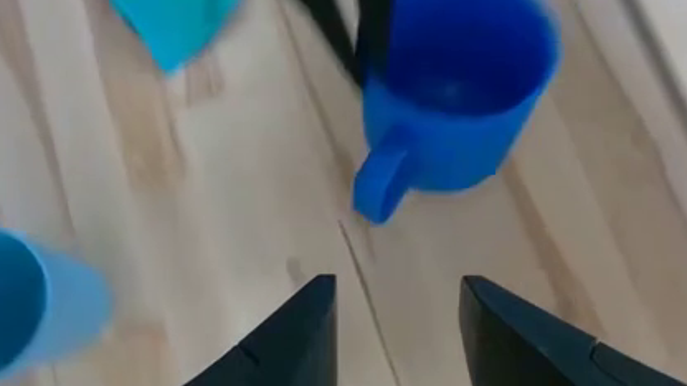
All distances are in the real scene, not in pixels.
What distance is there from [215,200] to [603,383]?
13.23 inches

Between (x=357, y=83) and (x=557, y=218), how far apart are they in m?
0.210

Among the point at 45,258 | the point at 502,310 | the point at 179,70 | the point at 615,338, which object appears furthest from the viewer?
the point at 179,70

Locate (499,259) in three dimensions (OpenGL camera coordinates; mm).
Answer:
(107, -46, -364)

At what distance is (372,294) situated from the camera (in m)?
0.361

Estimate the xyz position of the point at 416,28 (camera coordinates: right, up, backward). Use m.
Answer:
(0.036, 0.080, -0.264)

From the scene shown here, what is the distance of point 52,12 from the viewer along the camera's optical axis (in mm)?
412

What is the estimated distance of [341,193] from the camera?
377mm

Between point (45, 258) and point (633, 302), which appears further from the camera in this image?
point (633, 302)

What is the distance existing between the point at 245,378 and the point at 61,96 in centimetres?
39.5

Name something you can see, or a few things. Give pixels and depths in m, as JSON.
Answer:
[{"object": "mug", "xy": [461, 61], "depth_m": 0.276}]

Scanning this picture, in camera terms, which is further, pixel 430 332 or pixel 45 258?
pixel 430 332

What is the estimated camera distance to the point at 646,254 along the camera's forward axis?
363mm

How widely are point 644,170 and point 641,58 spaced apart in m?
0.087

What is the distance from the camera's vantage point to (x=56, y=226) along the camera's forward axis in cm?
37.5

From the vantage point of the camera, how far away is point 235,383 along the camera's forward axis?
2.47 inches

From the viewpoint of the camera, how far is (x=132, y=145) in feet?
1.270

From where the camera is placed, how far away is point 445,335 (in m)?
0.354
